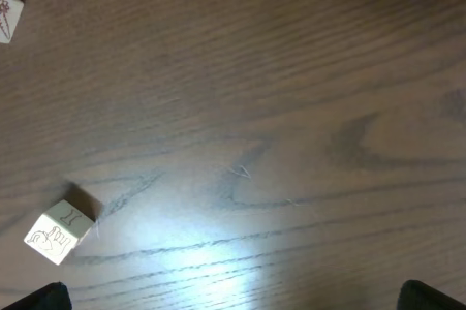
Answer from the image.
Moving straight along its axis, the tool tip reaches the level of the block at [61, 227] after 128 mm.
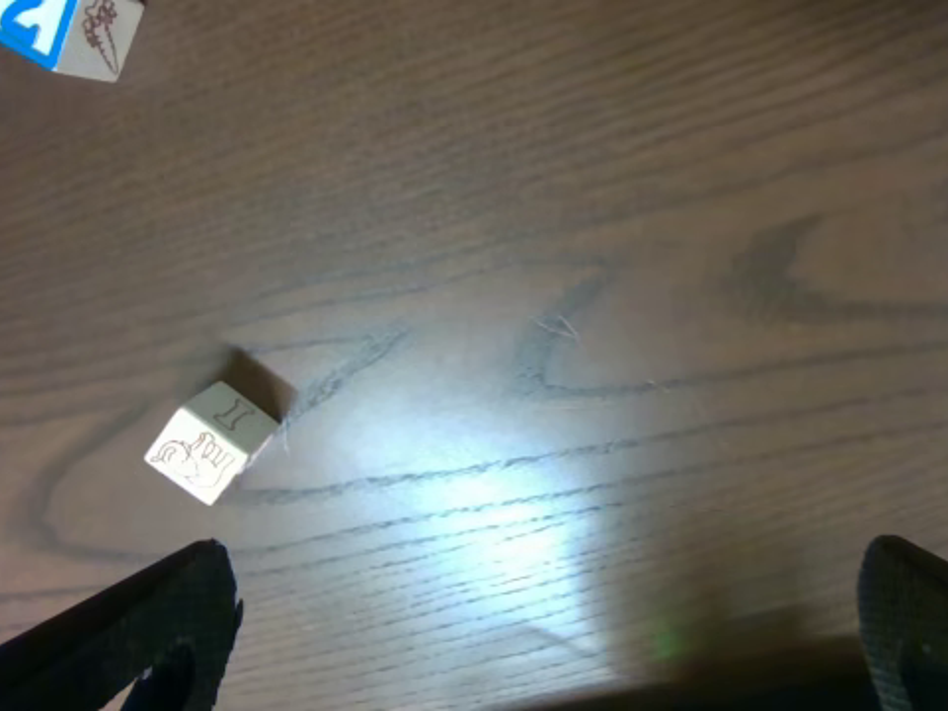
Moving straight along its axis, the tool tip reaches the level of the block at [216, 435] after 128 mm.
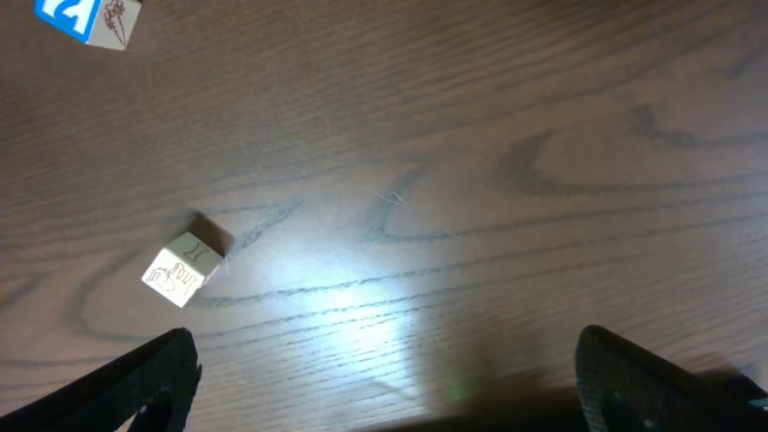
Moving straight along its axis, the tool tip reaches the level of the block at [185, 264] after 128 mm.
